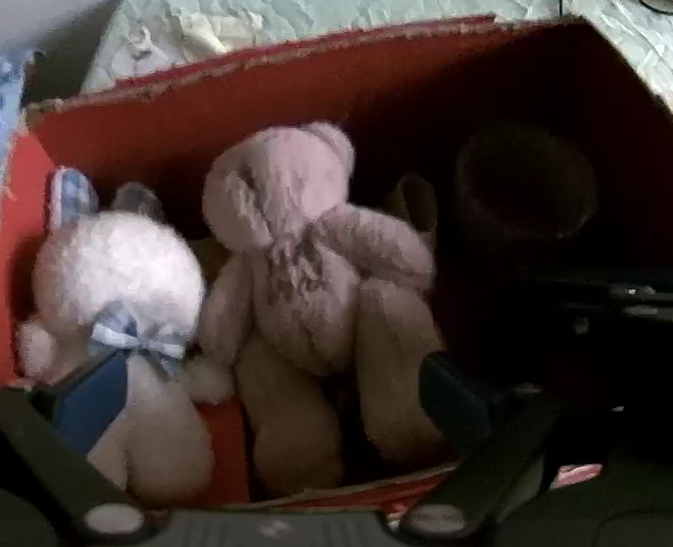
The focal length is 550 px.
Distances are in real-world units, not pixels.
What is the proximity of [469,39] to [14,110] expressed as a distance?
435mm

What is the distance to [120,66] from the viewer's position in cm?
44.2

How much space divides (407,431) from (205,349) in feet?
0.28

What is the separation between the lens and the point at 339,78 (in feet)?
0.79

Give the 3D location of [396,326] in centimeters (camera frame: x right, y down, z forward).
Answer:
(2.2, 1.9, 20.2)

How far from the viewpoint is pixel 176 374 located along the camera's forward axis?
7.99 inches

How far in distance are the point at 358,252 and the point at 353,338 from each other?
0.107 feet

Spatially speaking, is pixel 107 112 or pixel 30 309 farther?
pixel 107 112

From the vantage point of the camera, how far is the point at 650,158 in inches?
8.48

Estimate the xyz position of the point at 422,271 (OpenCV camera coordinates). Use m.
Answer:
(0.033, -0.001, 0.209)

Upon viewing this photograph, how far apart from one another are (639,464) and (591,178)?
225 mm

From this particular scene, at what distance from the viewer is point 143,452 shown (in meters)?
0.18

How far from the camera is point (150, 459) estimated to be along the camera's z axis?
0.18 meters

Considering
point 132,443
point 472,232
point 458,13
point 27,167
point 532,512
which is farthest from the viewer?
point 458,13

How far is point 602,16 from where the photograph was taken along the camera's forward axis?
17.54 inches

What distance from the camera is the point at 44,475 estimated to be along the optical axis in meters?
0.06

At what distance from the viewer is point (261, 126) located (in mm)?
253

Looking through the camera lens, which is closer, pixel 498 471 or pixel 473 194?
pixel 498 471

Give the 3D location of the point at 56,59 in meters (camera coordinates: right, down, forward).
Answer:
(-0.353, -0.269, 0.595)

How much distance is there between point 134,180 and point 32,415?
0.20 m

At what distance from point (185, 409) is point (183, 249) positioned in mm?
63

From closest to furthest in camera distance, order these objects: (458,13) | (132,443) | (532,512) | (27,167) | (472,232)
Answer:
(532,512) → (132,443) → (27,167) → (472,232) → (458,13)

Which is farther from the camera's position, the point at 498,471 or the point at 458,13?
the point at 458,13
